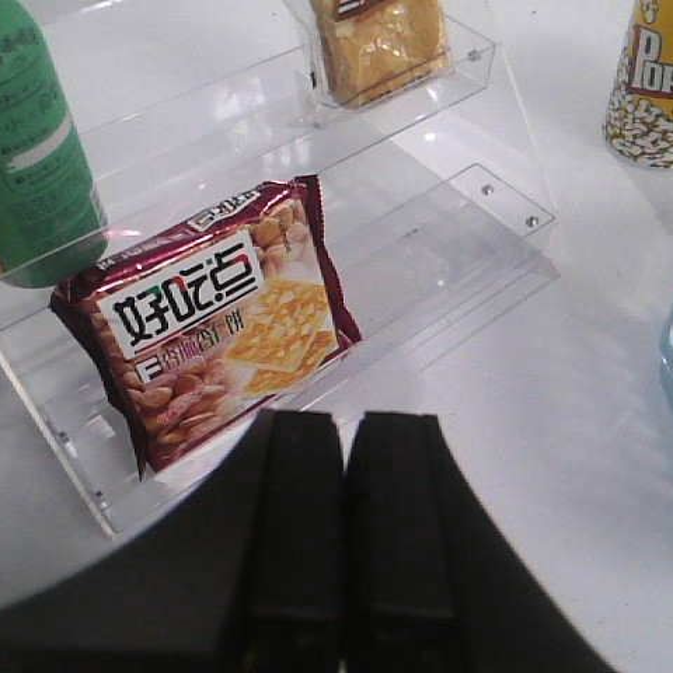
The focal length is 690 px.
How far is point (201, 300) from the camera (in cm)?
34.0
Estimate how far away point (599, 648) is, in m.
0.338
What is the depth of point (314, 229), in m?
0.373
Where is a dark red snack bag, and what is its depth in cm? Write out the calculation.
Position in the image: (212, 316)
Endpoints: (102, 380), (329, 257)
Size in pixels = √((329 − 102)² + (380 − 257)²) = 258 px
Physical size ≈ 13.6 cm
Distance = focal length × physical size / size in pixels = 690 × 13.6 / 258 = 36.4 cm
